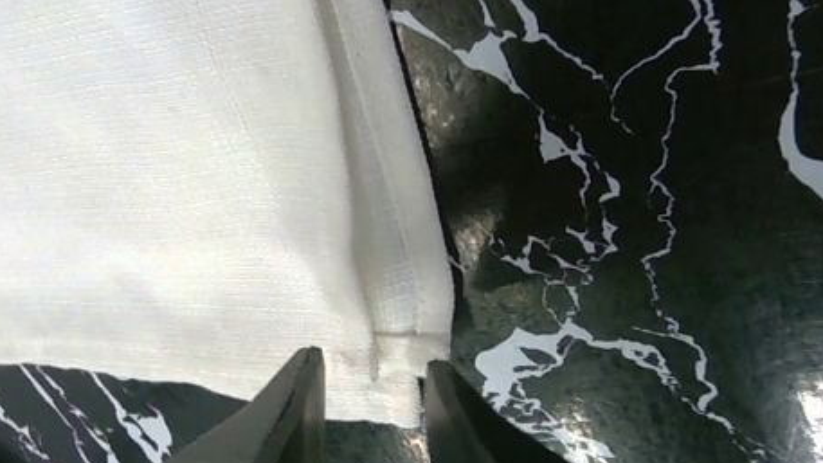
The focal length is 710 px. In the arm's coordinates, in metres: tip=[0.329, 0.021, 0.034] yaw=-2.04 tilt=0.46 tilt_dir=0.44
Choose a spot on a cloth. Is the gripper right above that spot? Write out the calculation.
Cloth: pixel (107, 132)
Going straight down, the gripper lands at: (403, 312)
Offset right in the image ≈ -0.074 m
Offset up in the image ≈ 0.036 m
Image right, in the arm's axes = (cos(yaw), sin(yaw)) = (cos(-2.04), sin(-2.04)) = (-0.452, -0.892)
Image up, in the arm's axes = (-sin(yaw), cos(yaw)) = (0.892, -0.452)
Move = offset right · image right + offset up · image up = -0.074 · (-0.452, -0.892) + 0.036 · (0.892, -0.452) = (0.066, 0.050) m
New position = tip + move = (0.329, 0.021) + (0.066, 0.050) = (0.395, 0.071) m
Distance to move = √(0.066² + 0.050²) = 0.083 m
Lined up (within 0.02 m)? 0.083 ≥ 0.02, so no
